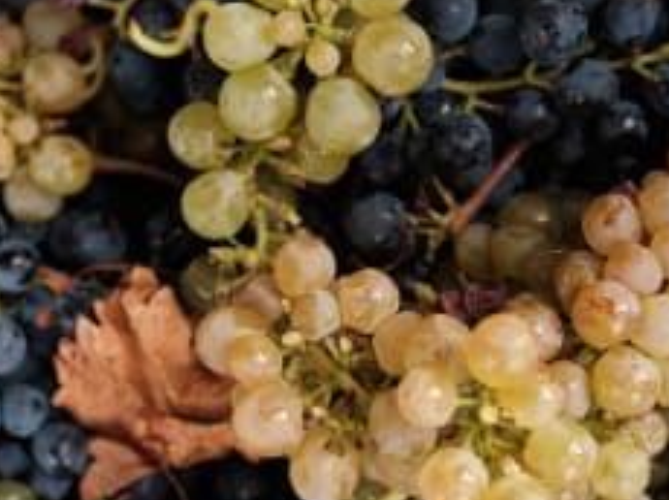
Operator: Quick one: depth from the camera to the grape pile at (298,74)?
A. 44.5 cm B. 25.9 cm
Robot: A
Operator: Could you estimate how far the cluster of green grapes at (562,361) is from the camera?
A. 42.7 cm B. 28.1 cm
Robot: A
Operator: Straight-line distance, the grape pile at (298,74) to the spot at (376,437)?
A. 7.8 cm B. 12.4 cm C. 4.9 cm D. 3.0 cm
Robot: A
